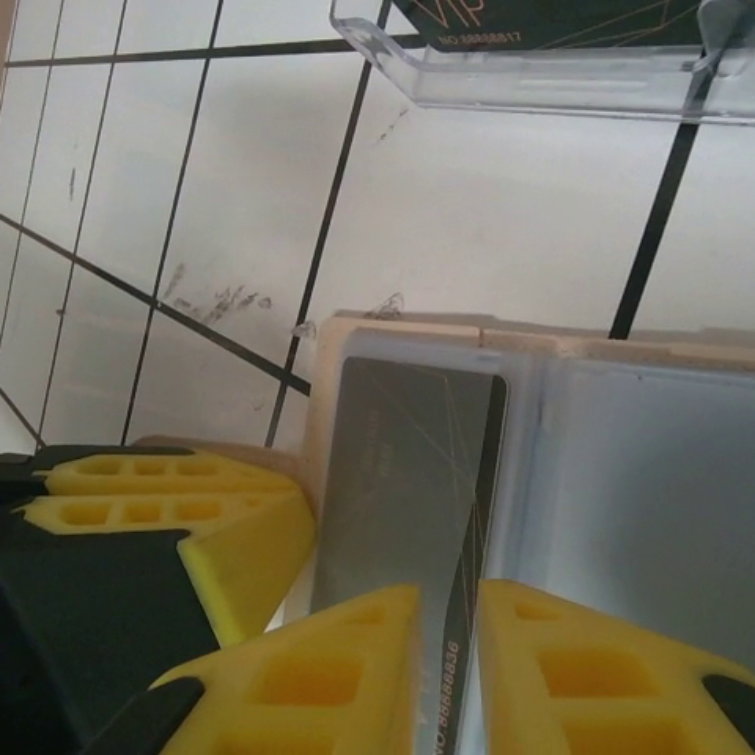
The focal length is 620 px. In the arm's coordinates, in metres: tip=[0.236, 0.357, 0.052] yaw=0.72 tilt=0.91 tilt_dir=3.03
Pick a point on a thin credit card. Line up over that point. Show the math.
Thin credit card: pixel (414, 460)
Spot straight below the gripper: (559, 586)
Gap right in the image ≈ -0.037 m
Gap up in the image ≈ 0.025 m
Image right, in the arm's axes = (cos(yaw), sin(yaw)) = (cos(0.72), sin(0.72)) = (0.752, 0.659)
Image up, in the arm's axes = (-sin(yaw), cos(yaw)) = (-0.659, 0.752)
Move = gap right × image right + gap up × image up = -0.037 × (0.752, 0.659) + 0.025 × (-0.659, 0.752) = (-0.044, -0.006) m
Goal = tip + move = (0.236, 0.357) + (-0.044, -0.006) = (0.192, 0.351) m
Distance to move = √((-0.044)² + (-0.006)²) = 0.044 m
Lined up already (within 0.02 m)? 0.044 ≥ 0.02, so no
